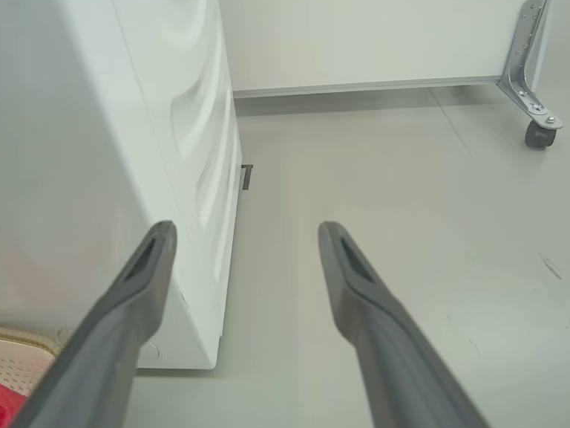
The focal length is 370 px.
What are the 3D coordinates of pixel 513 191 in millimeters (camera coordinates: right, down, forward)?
(400, -40, 694)

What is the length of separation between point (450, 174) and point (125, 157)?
664 mm

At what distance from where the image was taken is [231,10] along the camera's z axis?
0.753 m

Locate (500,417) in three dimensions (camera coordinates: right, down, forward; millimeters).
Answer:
(235, 223, 414)

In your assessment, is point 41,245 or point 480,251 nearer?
point 41,245

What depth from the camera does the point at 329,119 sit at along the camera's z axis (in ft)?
3.059

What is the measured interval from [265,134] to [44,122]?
28.35 inches

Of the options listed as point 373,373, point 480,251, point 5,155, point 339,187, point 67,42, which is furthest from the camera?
point 339,187

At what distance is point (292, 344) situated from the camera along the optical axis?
485 millimetres

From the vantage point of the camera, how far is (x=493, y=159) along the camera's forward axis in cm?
77.1

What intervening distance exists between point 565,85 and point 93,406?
123.3cm

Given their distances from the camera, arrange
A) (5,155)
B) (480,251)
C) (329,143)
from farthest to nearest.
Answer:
(329,143) > (480,251) > (5,155)

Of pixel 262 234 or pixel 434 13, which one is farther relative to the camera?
pixel 434 13

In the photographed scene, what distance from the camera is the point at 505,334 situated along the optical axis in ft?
1.607

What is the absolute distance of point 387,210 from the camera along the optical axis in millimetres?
676

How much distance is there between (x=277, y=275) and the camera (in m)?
0.575

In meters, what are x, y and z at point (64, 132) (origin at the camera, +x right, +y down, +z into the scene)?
(-0.134, -0.050, 0.204)

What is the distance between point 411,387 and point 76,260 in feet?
0.964

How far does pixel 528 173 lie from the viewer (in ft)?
2.392

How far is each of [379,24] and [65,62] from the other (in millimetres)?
746

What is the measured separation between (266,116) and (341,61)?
0.237 metres

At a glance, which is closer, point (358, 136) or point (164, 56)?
point (164, 56)

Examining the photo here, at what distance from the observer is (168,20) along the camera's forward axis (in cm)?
33.2
